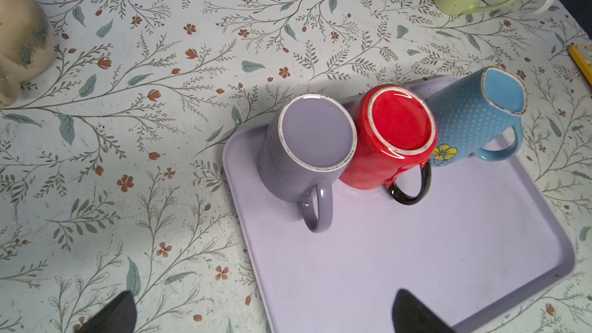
The straight-line distance between the gripper tips and the blue mug is 285 millimeters.
Compared with the fingertips, the tray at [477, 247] sits off to the side by 258 millimeters right.
Relative to the camera, the tray sits at a depth of 308 millimeters.
